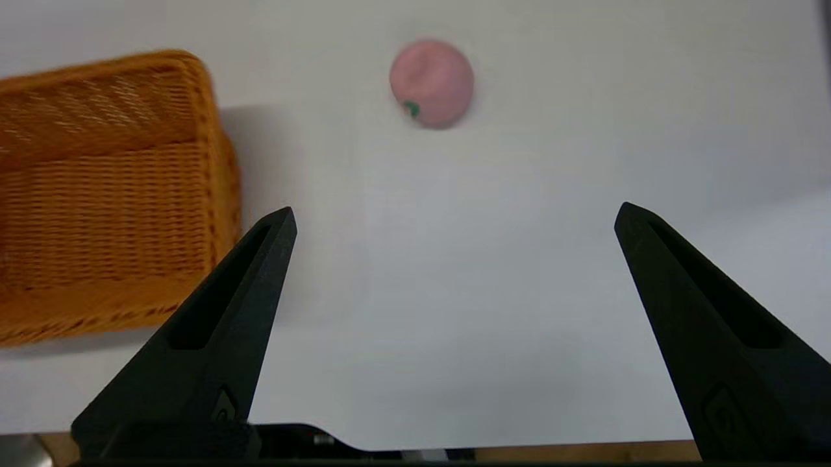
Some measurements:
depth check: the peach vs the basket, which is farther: basket
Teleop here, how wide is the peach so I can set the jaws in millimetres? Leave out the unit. 73
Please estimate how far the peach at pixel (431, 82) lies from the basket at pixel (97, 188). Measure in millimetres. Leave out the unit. 319
